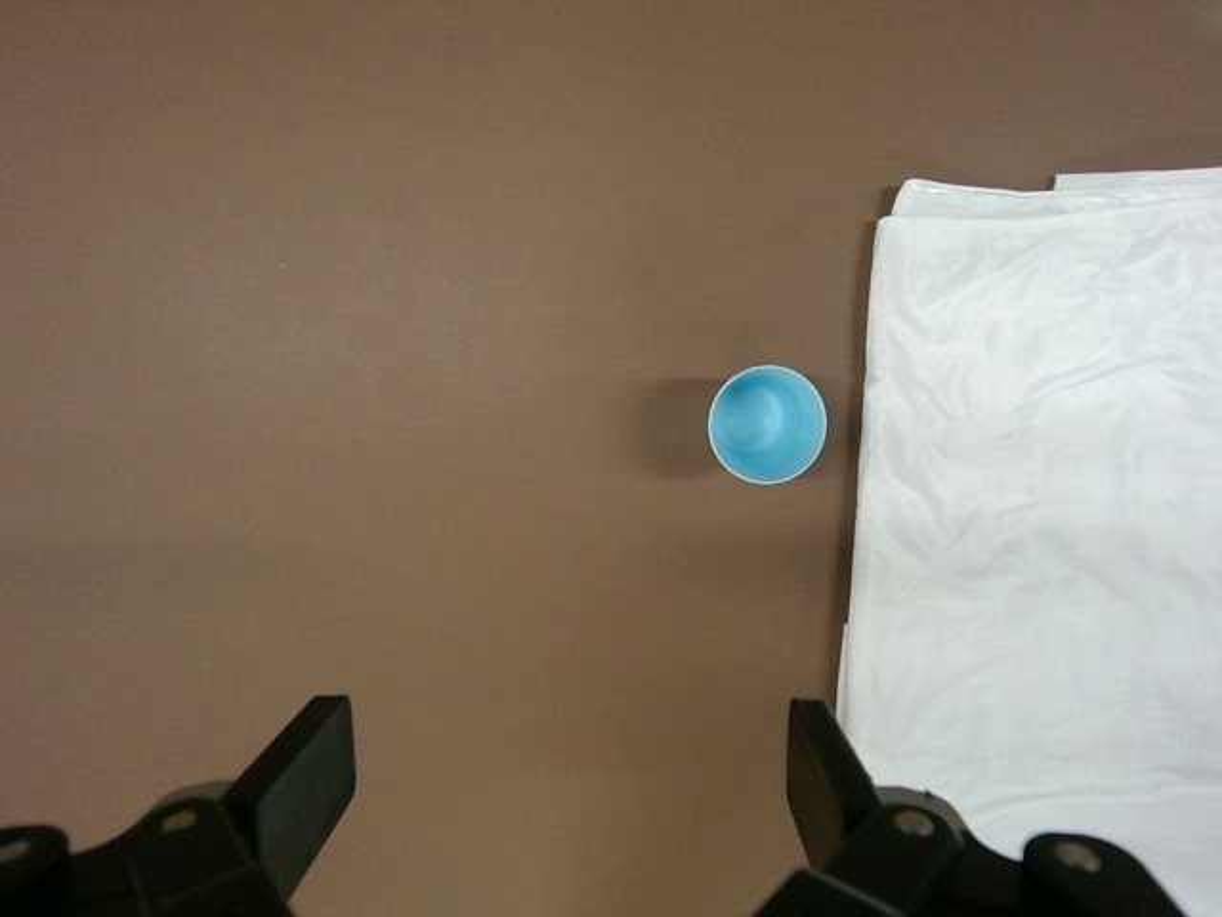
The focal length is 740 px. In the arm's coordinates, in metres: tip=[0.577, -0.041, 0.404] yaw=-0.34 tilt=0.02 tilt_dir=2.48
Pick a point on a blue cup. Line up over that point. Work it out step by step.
Blue cup: pixel (766, 415)
Spot straight below the gripper: (616, 504)
Gap right in the image ≈ 0.114 m
Gap up in the image ≈ 0.067 m
Image right, in the arm's axes = (cos(yaw), sin(yaw)) = (cos(-0.34), sin(-0.34)) = (0.943, -0.333)
Image up, in the arm's axes = (-sin(yaw), cos(yaw)) = (0.333, 0.943)
Move = gap right × image right + gap up × image up = 0.114 × (0.943, -0.333) + 0.067 × (0.333, 0.943) = (0.130, 0.025) m
Goal = tip + move = (0.577, -0.041) + (0.130, 0.025) = (0.707, -0.016) m
Distance to move = √(0.130² + 0.025²) = 0.132 m
Already lined up (within 0.02 m)? 0.132 ≥ 0.02, so no
